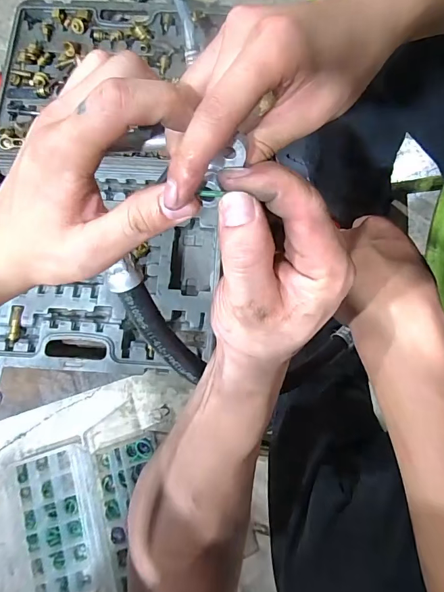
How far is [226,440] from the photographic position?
10.54 inches

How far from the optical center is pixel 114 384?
709mm

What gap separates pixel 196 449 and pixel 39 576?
581 millimetres

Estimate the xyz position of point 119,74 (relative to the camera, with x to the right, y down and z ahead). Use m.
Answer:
(-0.051, -0.114, 0.179)

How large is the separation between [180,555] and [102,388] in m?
0.42

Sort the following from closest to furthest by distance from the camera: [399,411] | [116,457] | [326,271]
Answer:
[326,271]
[399,411]
[116,457]

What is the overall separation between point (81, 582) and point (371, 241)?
689mm

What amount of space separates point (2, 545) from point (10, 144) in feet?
2.19

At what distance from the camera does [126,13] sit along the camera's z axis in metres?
0.71

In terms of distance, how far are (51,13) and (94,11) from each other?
0.282 feet

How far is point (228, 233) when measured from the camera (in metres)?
0.17

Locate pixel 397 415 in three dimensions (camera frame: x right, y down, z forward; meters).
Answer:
(0.095, 0.058, 0.224)

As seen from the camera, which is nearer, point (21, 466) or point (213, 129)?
point (213, 129)

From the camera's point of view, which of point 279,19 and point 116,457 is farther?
point 116,457

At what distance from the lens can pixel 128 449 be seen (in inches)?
27.49

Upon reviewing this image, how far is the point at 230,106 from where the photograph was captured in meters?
0.14

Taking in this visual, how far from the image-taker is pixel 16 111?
708mm

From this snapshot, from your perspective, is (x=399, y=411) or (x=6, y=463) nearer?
(x=399, y=411)

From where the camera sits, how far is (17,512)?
2.331 ft

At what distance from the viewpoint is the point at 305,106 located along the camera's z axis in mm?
173

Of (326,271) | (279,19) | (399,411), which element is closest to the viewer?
(279,19)

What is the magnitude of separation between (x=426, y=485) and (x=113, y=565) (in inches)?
24.03

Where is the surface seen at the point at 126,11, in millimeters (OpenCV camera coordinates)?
(-199, -600, 710)
